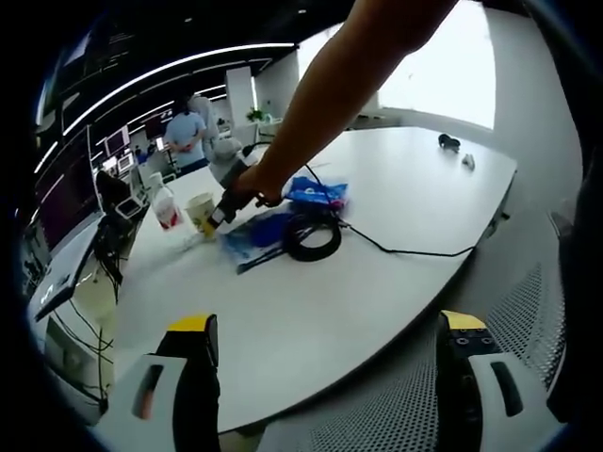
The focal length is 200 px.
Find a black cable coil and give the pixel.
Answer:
(313, 237)

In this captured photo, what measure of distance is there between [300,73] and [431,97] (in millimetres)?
3289

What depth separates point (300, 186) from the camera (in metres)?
0.445

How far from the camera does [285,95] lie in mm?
4411

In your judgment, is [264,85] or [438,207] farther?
[264,85]

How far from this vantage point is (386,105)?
2.465m

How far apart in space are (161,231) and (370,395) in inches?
24.52

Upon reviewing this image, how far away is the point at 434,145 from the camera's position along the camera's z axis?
997 mm

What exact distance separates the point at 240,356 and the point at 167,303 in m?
0.180

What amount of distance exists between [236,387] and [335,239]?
10.78 inches

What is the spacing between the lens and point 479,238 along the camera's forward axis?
317mm

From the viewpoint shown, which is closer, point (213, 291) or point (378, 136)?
point (213, 291)

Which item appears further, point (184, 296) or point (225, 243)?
point (225, 243)

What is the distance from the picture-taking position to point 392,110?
241.9cm

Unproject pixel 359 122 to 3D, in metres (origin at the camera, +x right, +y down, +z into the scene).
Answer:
(0.585, -1.622, 2.614)

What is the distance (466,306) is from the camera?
21.2cm

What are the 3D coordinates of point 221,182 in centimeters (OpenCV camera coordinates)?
(-17.5, -8.8, 31.7)

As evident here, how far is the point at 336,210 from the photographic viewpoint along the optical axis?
0.401m
